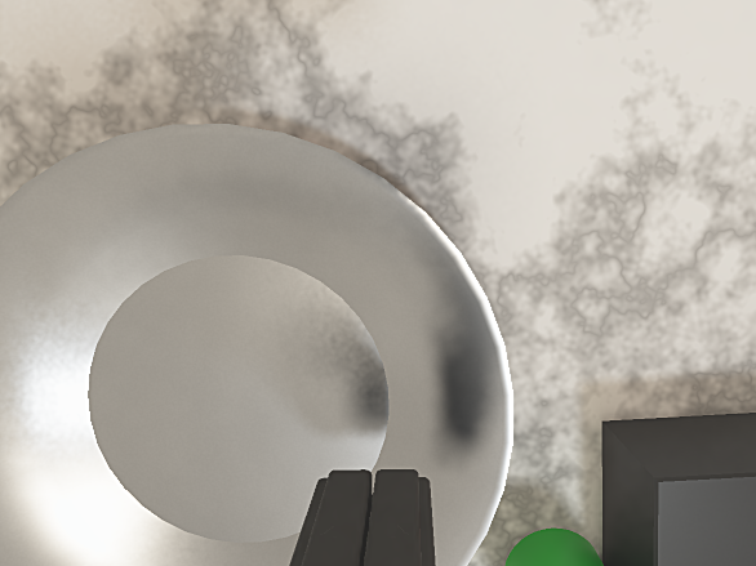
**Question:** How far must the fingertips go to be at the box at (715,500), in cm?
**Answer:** 9.1 centimetres

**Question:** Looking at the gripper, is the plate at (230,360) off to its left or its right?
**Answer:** left

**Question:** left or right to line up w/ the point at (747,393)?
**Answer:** right

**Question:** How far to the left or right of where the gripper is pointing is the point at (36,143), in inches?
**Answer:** 4.2 inches to the left

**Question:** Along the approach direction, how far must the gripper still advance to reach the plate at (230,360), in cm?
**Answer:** 4.0 centimetres

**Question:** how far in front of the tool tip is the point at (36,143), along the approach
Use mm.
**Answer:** 45 millimetres

